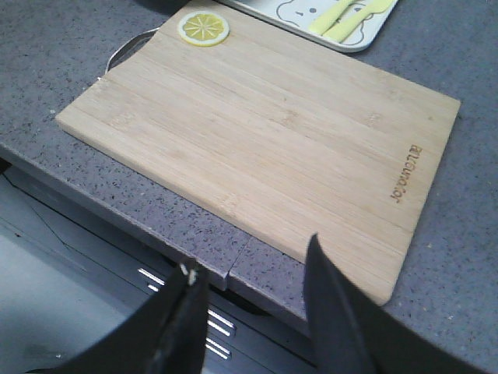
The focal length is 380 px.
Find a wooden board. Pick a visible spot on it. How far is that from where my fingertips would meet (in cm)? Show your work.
Where the fingertips would meet: pixel (256, 283), depth ≈ 11.7 cm
Wooden board: pixel (272, 132), depth ≈ 36.6 cm
Ahead = object depth - fingertip depth = 36.6 - 11.7 = 24.9 cm
Right of the fingertips ≈ 2.2 cm
Down from the fingertips ≈ -7.5 cm
Distance = √(ahead² + right² + down²) = √(24.9² + 2.2² + (-7.5)²) = 26.1 cm
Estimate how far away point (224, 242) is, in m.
0.32
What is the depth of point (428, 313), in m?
0.30
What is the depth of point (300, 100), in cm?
39.0
